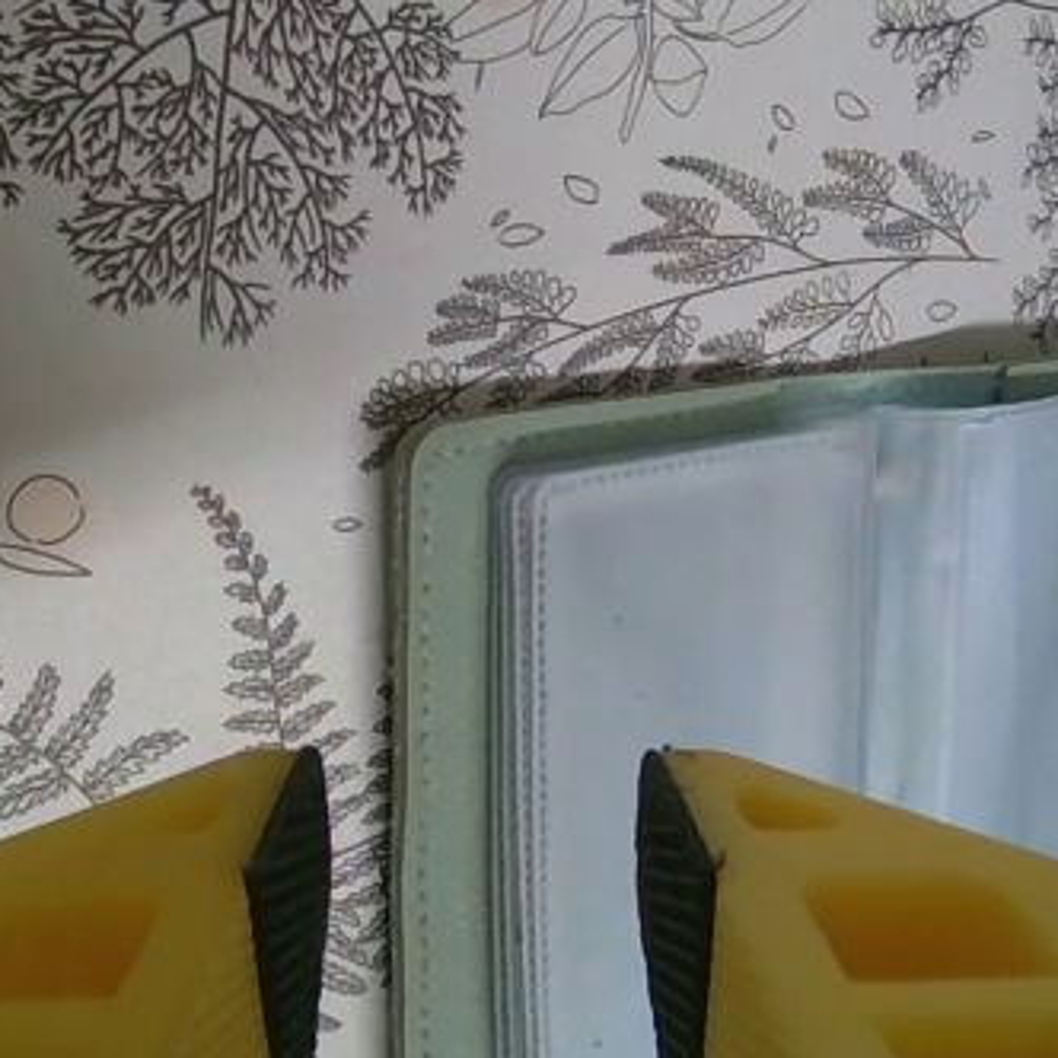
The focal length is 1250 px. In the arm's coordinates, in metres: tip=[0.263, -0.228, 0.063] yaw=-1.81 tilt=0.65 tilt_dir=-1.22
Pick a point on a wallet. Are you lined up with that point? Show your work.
Wallet: at (913, 591)
Spot straight below the gripper: (240, 629)
Offset right in the image ≈ 0.098 m
Offset up in the image ≈ -0.010 m, ignoring height (the point only appears above the landing spot because of the viewpoint)
Image right, in the arm's axes = (cos(yaw), sin(yaw)) = (cos(-1.81), sin(-1.81)) = (-0.237, -0.972)
Image up, in the arm's axes = (-sin(yaw), cos(yaw)) = (0.972, -0.237)
Move = offset right × image right + offset up × image up = 0.098 × (-0.237, -0.972) + (-0.010) × (0.972, -0.237) = (-0.033, -0.093) m
Target = tip + move = (0.263, -0.228) + (-0.033, -0.093) = (0.230, -0.321) m
Length of the move = √((-0.033)² + (-0.093)²) = 0.099 m
Lined up (within 0.02 m)? 0.099 ≥ 0.02, so no
